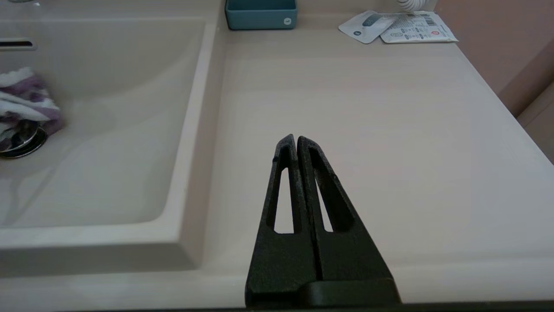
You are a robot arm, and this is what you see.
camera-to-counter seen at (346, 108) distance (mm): 361
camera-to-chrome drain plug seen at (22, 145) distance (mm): 386
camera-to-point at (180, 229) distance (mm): 208
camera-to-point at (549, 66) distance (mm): 649
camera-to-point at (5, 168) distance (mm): 370
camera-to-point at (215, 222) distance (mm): 268
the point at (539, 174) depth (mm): 297
